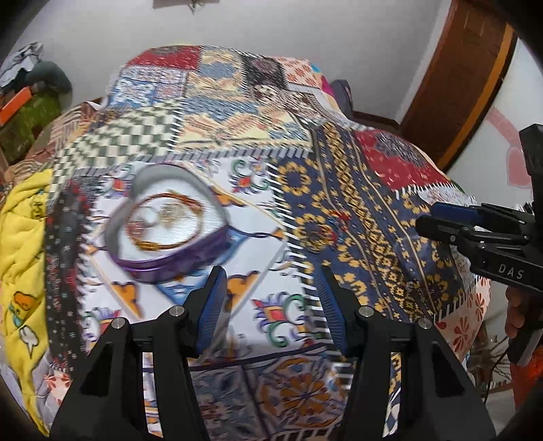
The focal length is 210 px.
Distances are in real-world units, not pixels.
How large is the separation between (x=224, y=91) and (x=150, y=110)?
0.31 metres

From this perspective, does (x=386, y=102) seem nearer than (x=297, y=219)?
No

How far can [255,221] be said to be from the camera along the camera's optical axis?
0.19m

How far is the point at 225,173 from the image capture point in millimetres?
221

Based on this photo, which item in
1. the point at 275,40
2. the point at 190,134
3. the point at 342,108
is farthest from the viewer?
the point at 342,108

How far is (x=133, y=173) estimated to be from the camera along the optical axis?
0.603 ft

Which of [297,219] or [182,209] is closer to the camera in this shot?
[182,209]

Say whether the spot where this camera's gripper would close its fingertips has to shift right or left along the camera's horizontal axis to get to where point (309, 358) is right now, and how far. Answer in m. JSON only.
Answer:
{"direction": "right", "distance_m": 0.026}

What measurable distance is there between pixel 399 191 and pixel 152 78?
642 millimetres

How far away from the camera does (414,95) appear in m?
1.44

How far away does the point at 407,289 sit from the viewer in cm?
17.1

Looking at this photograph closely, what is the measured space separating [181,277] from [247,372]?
8.5 cm

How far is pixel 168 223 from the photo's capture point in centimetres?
14.8

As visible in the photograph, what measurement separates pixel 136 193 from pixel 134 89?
446 mm

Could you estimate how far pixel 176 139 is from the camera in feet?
0.72

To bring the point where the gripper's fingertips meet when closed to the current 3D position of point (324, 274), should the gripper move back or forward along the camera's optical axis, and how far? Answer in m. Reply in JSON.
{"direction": "back", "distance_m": 0.025}

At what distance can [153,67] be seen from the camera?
41.4 cm

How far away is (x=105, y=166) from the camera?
7.32 inches

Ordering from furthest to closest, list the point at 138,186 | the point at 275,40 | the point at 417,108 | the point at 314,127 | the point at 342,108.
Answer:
the point at 417,108 > the point at 342,108 > the point at 275,40 > the point at 314,127 > the point at 138,186

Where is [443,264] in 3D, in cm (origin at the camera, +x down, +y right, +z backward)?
(5.1, 19.1, -17.0)

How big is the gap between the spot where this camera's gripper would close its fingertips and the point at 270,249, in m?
0.05

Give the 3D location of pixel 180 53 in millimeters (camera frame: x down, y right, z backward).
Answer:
(-547, -303, -474)

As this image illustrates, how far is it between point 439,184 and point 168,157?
37.0 centimetres

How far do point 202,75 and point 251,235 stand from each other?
56.7cm

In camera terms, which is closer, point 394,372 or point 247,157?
point 394,372

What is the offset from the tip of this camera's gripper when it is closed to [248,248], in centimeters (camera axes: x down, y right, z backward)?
(-1.0, -2.0, -4.5)

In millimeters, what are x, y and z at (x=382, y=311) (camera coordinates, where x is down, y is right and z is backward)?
(76, 90, -141)
